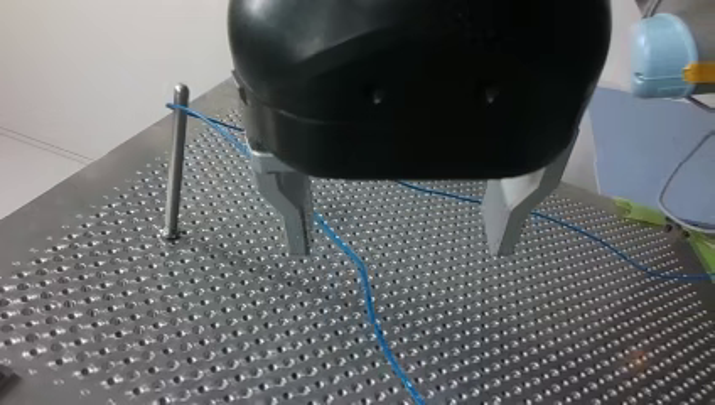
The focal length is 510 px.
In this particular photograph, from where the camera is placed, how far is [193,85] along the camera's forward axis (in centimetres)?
144.2

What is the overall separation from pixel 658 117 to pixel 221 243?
1079mm

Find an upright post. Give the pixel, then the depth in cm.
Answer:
(176, 161), 46.0 cm

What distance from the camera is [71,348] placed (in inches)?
14.94

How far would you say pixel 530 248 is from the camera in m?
0.680

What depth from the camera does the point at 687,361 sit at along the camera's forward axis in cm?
57.2

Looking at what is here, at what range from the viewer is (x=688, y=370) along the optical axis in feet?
1.836

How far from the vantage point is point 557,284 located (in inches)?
24.76

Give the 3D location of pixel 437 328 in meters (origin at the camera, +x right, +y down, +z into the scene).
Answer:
(0.073, 0.108, 0.508)

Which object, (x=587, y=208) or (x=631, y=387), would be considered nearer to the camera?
(x=631, y=387)

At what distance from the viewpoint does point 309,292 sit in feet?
1.637

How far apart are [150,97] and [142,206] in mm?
1084

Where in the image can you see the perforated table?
(547, 338)

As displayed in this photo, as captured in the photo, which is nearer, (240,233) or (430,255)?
(240,233)

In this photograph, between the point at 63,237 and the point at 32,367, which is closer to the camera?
the point at 32,367

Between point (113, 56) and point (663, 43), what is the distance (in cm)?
142.1

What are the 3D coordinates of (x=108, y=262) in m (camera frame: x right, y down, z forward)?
(-0.227, 0.039, 0.458)

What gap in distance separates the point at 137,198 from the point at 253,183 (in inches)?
5.40

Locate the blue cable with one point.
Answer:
(363, 279)

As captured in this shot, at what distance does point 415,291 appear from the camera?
544 millimetres
